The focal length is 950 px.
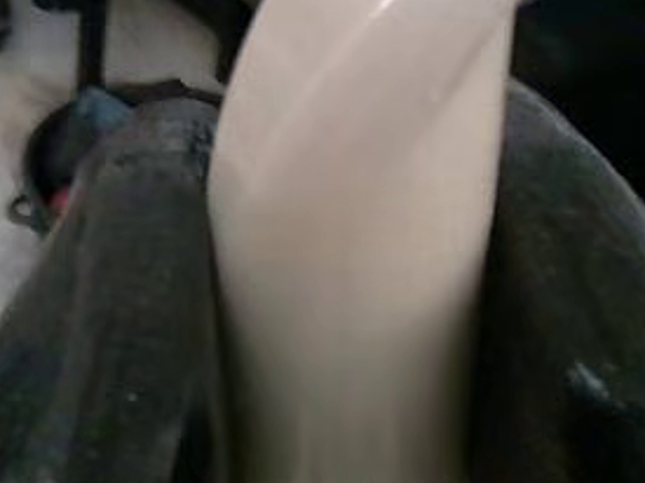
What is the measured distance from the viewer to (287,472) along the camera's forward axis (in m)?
0.08

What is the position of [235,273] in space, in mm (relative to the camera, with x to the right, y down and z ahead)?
(-6, 2, 69)

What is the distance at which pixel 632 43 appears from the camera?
0.82 metres

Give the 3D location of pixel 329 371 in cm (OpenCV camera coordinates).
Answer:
(0.0, 0.9, 7.1)

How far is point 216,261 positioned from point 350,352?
0.01 metres

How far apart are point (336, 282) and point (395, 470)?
1.8cm

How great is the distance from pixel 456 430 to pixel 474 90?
28 millimetres

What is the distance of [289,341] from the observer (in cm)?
7.0

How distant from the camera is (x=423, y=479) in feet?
0.26

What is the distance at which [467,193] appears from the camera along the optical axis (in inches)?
2.56

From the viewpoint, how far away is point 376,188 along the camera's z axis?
6.2 cm

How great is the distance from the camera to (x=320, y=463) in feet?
0.25

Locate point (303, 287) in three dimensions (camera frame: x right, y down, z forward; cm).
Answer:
(-0.1, 0.3, 6.7)

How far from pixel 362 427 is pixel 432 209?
1.9 centimetres

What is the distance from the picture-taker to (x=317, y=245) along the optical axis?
0.212 ft

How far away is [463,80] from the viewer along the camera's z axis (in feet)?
0.20
